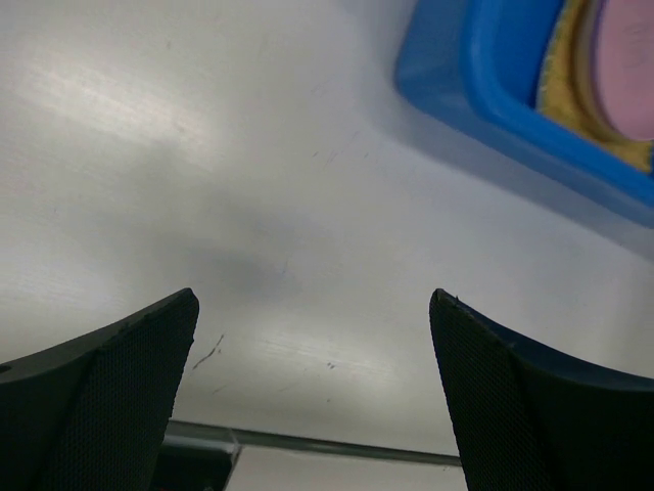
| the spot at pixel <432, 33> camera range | 30 cm. |
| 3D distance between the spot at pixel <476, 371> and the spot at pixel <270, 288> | 28 cm. |
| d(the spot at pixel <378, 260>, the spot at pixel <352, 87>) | 16 cm. |
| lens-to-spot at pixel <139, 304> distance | 33 cm. |
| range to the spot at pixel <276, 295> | 37 cm. |
